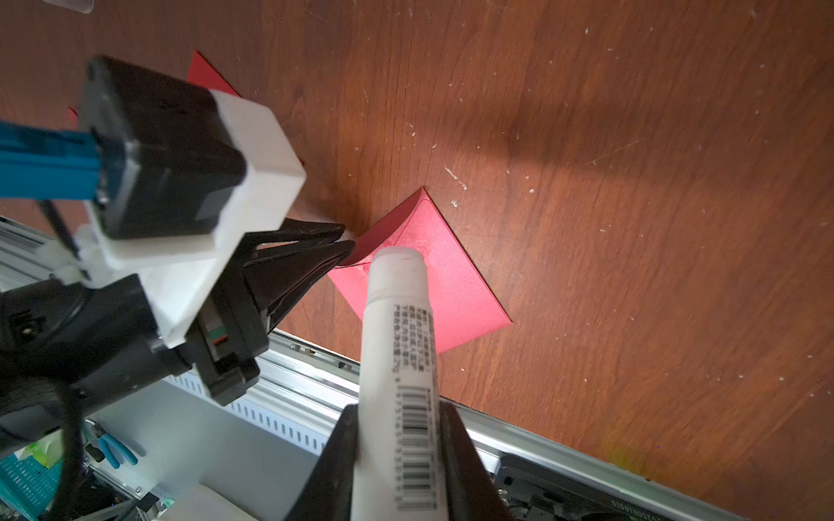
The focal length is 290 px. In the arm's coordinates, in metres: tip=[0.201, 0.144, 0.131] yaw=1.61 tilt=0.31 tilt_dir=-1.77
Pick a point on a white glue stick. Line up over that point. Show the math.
White glue stick: at (398, 469)
Going straight down, the gripper lands at: (456, 266)
Offset right in the image ≈ 0.004 m
Offset up in the image ≈ 0.011 m (as if seen from straight overhead; perspective puts the point's pixel below the landing spot)
Image right, in the arm's axes = (cos(yaw), sin(yaw)) = (cos(1.61), sin(1.61)) = (-0.039, 0.999)
Image up, in the arm's axes = (-sin(yaw), cos(yaw)) = (-0.999, -0.039)
Move = offset right · image right + offset up · image up = 0.004 · (-0.039, 0.999) + 0.011 · (-0.999, -0.039) = (-0.011, 0.004) m
New position = tip + move = (0.201, 0.144) + (-0.011, 0.004) = (0.190, 0.148) m
Length of the move = √((-0.011)² + 0.004²) = 0.012 m
Lined up before moving (within 0.02 m)? 0.012 < 0.02, so yes
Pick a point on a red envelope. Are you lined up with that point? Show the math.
Red envelope: at (467, 310)
Going straight down, the gripper lands at: (456, 266)
Offset right in the image ≈ 0.010 m
Offset up in the image ≈ -0.031 m
Image right, in the arm's axes = (cos(yaw), sin(yaw)) = (cos(1.61), sin(1.61)) = (-0.039, 0.999)
Image up, in the arm's axes = (-sin(yaw), cos(yaw)) = (-0.999, -0.039)
Move = offset right · image right + offset up · image up = 0.010 · (-0.039, 0.999) + (-0.031) · (-0.999, -0.039) = (0.031, 0.011) m
New position = tip + move = (0.201, 0.144) + (0.031, 0.011) = (0.232, 0.155) m
Length of the move = √(0.031² + 0.011²) = 0.033 m
Lined up (within 0.02 m)? 0.033 ≥ 0.02, so no
